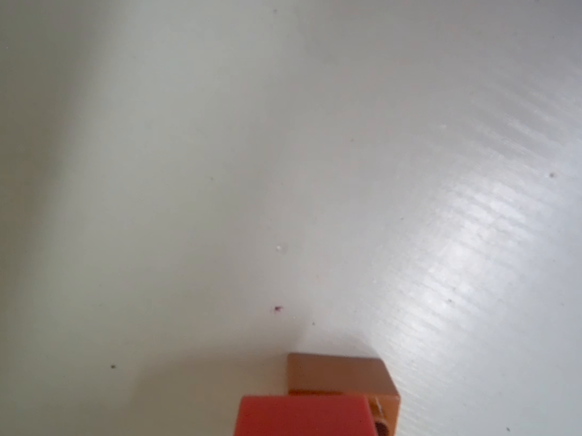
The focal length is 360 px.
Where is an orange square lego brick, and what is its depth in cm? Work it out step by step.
Location: (316, 374)
Endpoints: (289, 354), (399, 408)
Apparent span = √((399 − 289)² + (408 − 354)²) = 123 px
Actual span ≈ 3.5 cm
Depth = focal length × actual span ÷ apparent span = 360 × 3.5 ÷ 123 = 10.2 cm
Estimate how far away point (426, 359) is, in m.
0.12
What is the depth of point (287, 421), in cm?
7.9
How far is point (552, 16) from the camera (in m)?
0.09
